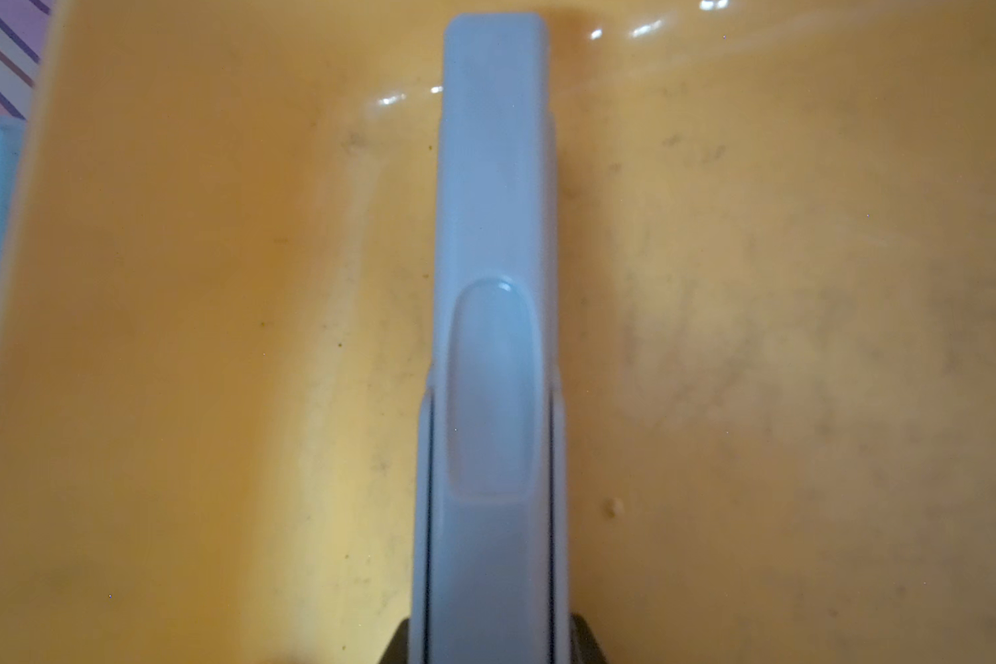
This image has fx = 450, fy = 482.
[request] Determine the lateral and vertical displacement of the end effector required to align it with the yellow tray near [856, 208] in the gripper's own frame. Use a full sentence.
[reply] The end effector points straight at the yellow tray after shifting 7.1 cm right and 7.8 cm up.
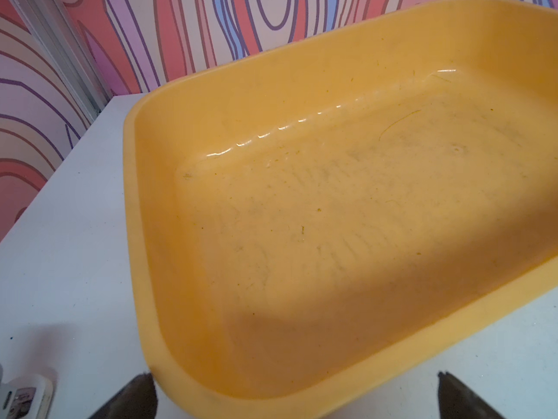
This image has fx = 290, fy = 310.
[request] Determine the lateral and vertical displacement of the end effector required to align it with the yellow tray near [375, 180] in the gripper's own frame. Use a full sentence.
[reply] The end effector points straight at the yellow tray after shifting 6.8 cm right and 1.4 cm up.
